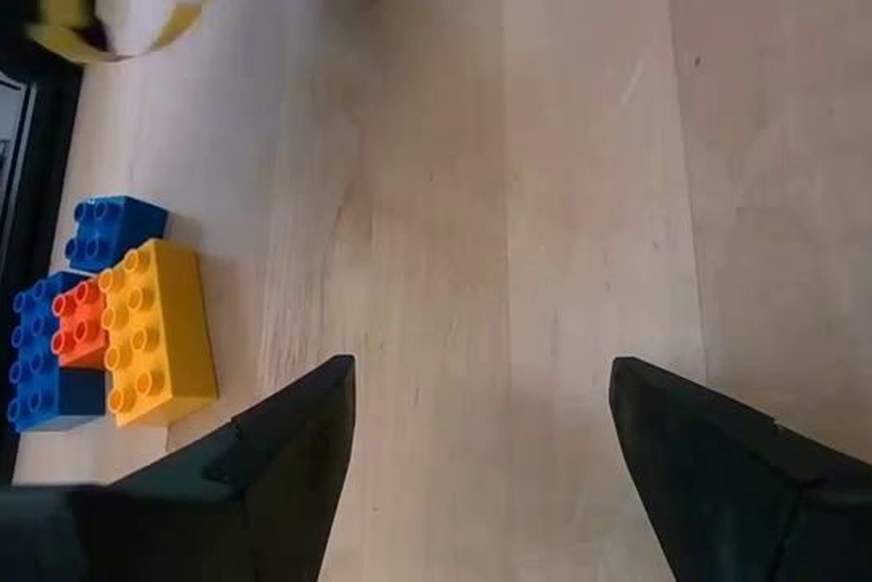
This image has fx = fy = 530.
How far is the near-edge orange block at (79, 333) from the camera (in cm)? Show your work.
Physical size ≈ 3.4 cm
Opposite edges: (79, 283), (79, 367)
Apparent size = 367 − 283 = 84 px
Depth = focal length × physical size / apparent size = 530 × 3.4 / 84 = 21.5 cm
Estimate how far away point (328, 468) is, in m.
0.087
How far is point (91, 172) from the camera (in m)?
0.265
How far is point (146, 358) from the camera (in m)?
0.184
